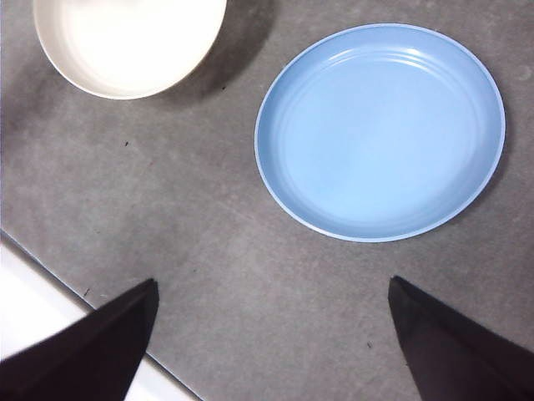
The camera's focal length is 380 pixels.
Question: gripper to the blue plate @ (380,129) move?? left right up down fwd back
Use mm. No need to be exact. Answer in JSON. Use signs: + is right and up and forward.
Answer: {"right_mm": 93, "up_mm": 10, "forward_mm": 226}

